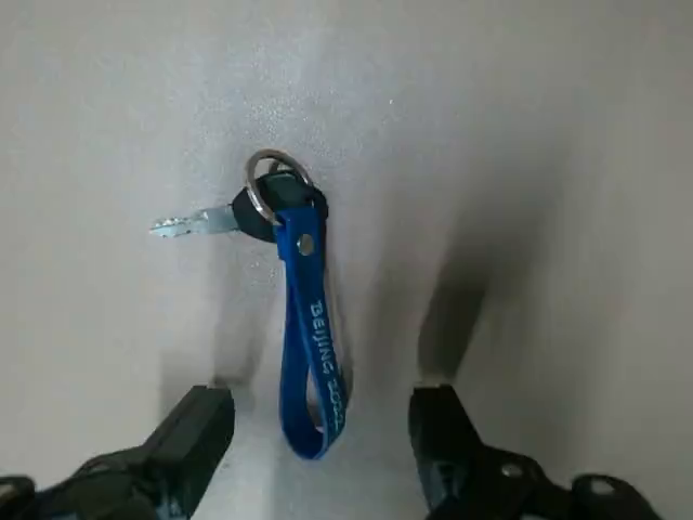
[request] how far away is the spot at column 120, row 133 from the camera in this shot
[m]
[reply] 0.155 m.
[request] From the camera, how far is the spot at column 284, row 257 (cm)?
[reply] 14.2 cm.
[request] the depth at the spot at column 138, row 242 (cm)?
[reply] 16.1 cm.
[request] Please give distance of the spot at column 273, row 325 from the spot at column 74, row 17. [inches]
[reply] 5.2 in.
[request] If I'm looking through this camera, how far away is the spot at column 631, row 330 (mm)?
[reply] 171 mm.
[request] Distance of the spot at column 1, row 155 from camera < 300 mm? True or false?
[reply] True.
